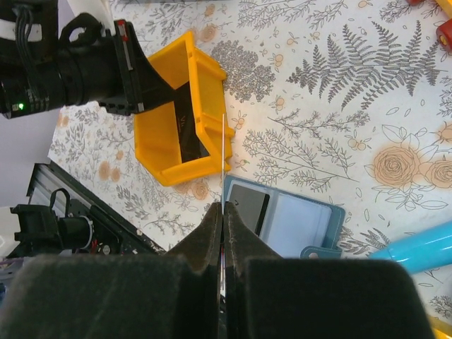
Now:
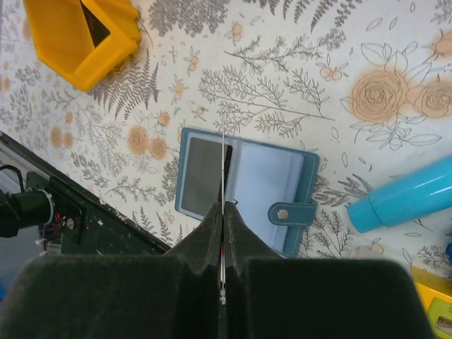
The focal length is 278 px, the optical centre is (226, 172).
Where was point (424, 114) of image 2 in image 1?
[433, 184]
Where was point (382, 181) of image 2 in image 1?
[398, 236]
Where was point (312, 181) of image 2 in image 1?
[338, 231]
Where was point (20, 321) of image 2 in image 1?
on the gripper
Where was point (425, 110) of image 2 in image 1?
[434, 181]
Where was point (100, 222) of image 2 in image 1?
[135, 251]
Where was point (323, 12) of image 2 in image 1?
[352, 97]
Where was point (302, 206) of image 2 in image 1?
[329, 251]
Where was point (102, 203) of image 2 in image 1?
[138, 233]
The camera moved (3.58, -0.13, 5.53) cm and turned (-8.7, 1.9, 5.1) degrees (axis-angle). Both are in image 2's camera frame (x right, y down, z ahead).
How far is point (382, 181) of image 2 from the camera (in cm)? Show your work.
Same point in image 1: (398, 236)
Lens distortion: small
With the camera's turn undone = (398, 236) rotated by (8.7, -1.9, -5.1) degrees = (385, 178)
Parallax in x = 385 − 382 = 3 px, too small to triangulate
Depth ≈ 22.6 cm
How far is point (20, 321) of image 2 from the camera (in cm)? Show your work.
Same point in image 1: it moves with the camera, so can't triangulate
Depth ≈ 2.9 cm
